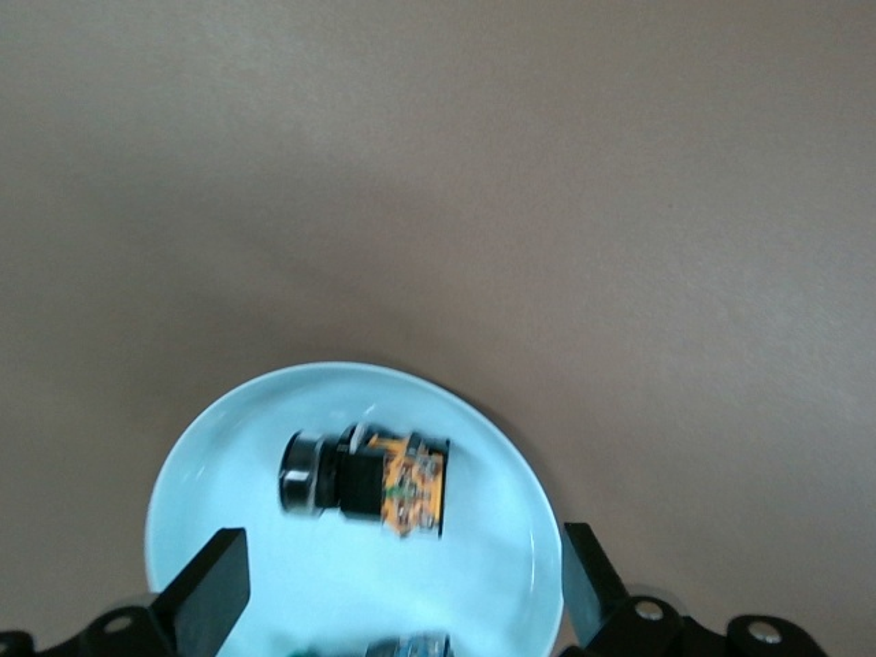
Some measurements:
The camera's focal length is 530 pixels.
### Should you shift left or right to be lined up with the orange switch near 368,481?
The answer is left.

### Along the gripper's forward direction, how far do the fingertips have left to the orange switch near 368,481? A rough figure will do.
Still 0.05 m.

